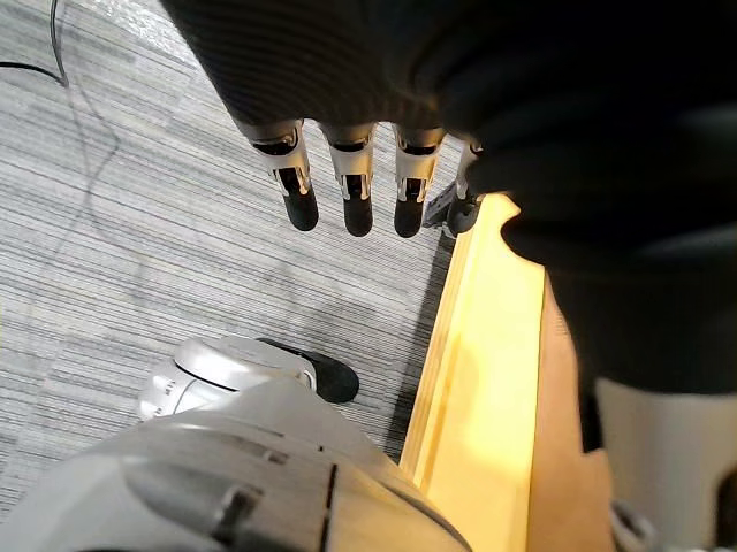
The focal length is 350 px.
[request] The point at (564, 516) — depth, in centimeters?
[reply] Approximately 35.8 cm
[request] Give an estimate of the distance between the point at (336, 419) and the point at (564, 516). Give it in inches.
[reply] Approximately 13.2 in
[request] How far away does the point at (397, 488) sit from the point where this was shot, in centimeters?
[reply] Approximately 11.0 cm
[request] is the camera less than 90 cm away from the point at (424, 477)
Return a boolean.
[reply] True
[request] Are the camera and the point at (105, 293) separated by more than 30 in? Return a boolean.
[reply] False
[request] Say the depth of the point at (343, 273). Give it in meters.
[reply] Approximately 0.607 m
